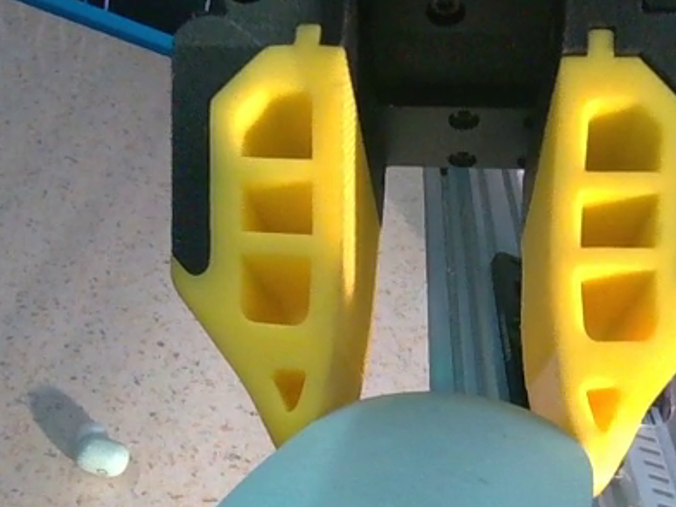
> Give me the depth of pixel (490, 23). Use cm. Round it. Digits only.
12
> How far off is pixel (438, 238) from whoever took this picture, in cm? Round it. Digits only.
54
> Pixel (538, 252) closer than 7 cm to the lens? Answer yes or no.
No.
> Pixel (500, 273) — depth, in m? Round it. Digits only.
0.52
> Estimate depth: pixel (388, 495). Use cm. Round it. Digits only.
7
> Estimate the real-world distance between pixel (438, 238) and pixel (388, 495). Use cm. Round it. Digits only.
48
